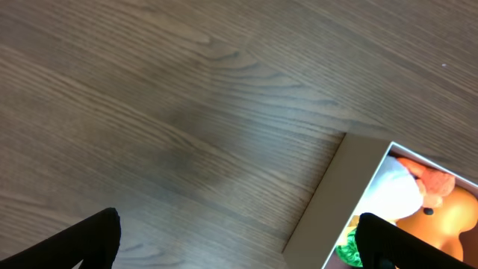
what sideways move puts the gripper in line with the orange dinosaur toy located at x=435, y=181, in cm? Positive means right.

+20.7

Depth estimate for the orange dinosaur toy located at x=435, y=181, please. (Unit: cm)

25.4

